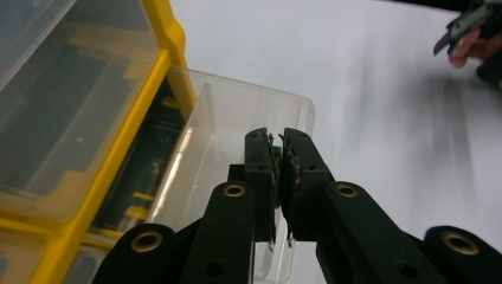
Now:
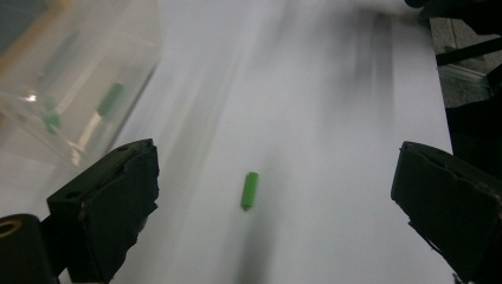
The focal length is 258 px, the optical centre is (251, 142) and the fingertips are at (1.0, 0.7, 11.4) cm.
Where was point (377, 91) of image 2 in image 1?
[456, 165]
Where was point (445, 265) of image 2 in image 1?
out of view
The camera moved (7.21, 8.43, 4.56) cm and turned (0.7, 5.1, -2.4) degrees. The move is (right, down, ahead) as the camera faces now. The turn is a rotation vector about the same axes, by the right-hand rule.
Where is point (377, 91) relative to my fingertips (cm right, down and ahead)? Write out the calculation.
Same point in image 1: (456, 165)
Lens distortion: small
Corrected for the turn = (456, 165) rotated by (-0.7, -5.1, 2.4) degrees = (420, 174)
Parallax in y = 174 - 91 = 83 px
Pixels from centre = 174 - 142 = 32 px
Depth = (focal length × move down - pixels from centre × move ahead) / parallax = (258 × 8.43 - 32 × 4.56) / 83 = (2174.94 - 145.92) / 83 = 2029.02 / 83 = 24.4 cm
Right of the camera = (x - centre x) × depth / focal length = (377 - 251) × 24.4 / 258 = 11.9 cm
Down from the camera = (y - centre y) × depth / focal length = (91 - 142) × 24.4 / 258 = -4.8 cm
From the fingertips = (right, down, depth) - fingertips = (11.9, -4.8, 24.4) - (1.0, 0.7, 11.4) = (10.9, -5.5, 13.0) cm
If I closed now, would that point be between the fingertips? no
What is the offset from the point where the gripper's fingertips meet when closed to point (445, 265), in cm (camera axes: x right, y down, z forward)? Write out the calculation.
Same point in image 1: out of view, so can't triangulate
Depth by eye ≈ 17.5 cm
Right of the camera ≈ 13.4 cm
Down from the camera ≈ 8.5 cm
From the fingertips = (right, down, depth) - fingertips = (13.4, 8.5, 17.5) - (1.0, 0.7, 11.4) = (12.4, 7.8, 6.1) cm
If I closed now, would that point be between the fingertips? no
